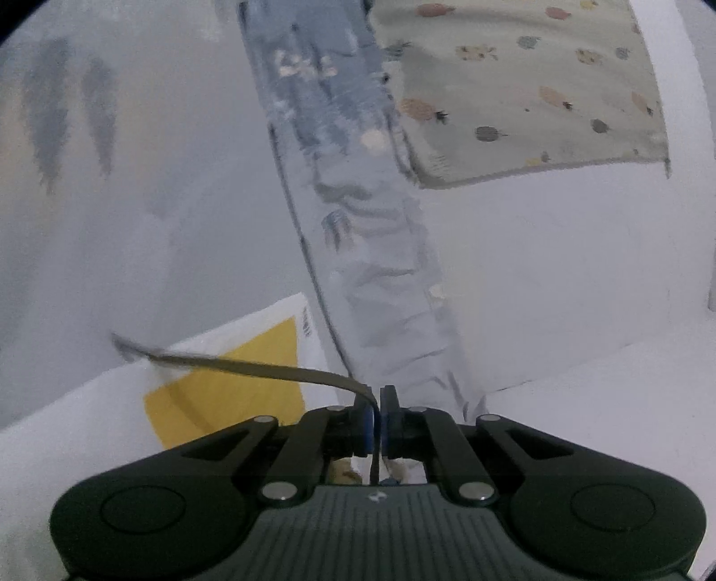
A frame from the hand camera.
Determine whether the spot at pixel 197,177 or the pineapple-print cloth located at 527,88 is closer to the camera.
the spot at pixel 197,177
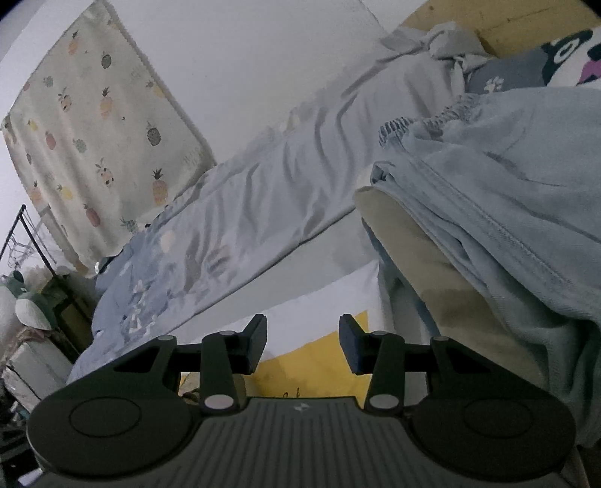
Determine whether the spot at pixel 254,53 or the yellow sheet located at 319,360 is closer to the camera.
the yellow sheet located at 319,360
